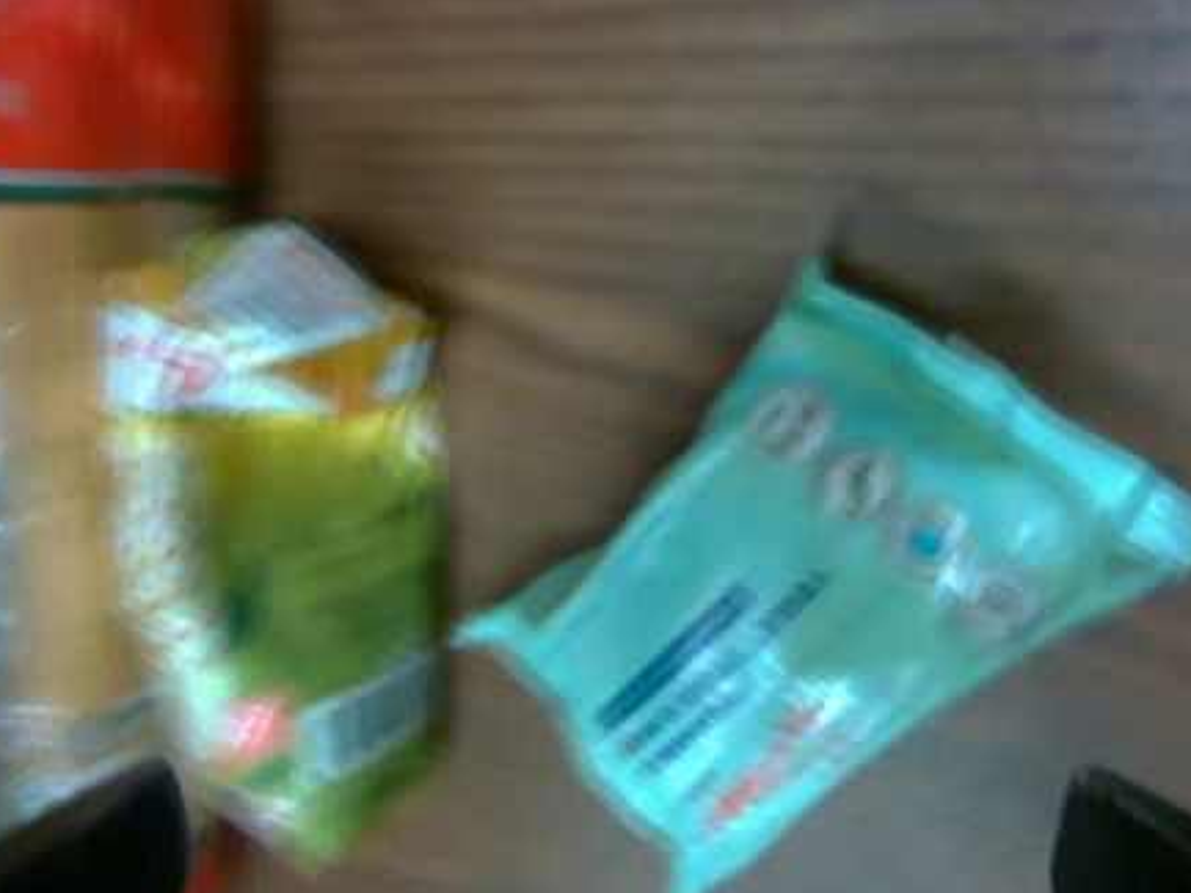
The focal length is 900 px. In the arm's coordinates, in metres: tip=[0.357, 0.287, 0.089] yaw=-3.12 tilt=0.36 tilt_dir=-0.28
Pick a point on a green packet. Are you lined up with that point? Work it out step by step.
Green packet: at (282, 569)
Spot straight below the gripper: (749, 569)
Gap right in the picture ≈ -0.096 m
Gap up in the picture ≈ -0.013 m
Picture right, in the arm's axes = (cos(yaw), sin(yaw)) = (cos(-3.12), sin(-3.12)) = (-1.000, -0.022)
Picture up, in the arm's axes = (-sin(yaw), cos(yaw)) = (0.022, -1.000)
Move = gap right · picture right + gap up · picture up = -0.096 · (-1.000, -0.022) + (-0.013) · (0.022, -1.000) = (0.096, 0.015) m
Target = tip + move = (0.357, 0.287) + (0.096, 0.015) = (0.453, 0.302) m
Distance to move = √(0.096² + 0.015²) = 0.097 m
Lined up (within 0.02 m)? 0.097 ≥ 0.02, so no
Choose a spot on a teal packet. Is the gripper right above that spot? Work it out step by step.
Teal packet: at (850, 588)
Spot straight below the gripper: (749, 569)
Gap right in the picture ≈ 0.017 m
Gap up in the picture ≈ -0.002 m
Picture right, in the arm's axes = (cos(yaw), sin(yaw)) = (cos(-3.12), sin(-3.12)) = (-1.000, -0.022)
Picture up, in the arm's axes = (-sin(yaw), cos(yaw)) = (0.022, -1.000)
Move = gap right · picture right + gap up · picture up = 0.017 · (-1.000, -0.022) + (-0.002) · (0.022, -1.000) = (-0.017, 0.002) m
Target = tip + move = (0.357, 0.287) + (-0.017, 0.002) = (0.340, 0.289) m
Distance to move = √((-0.017)² + 0.002²) = 0.017 m
Lined up (within 0.02 m)? 0.017 < 0.02, so yes
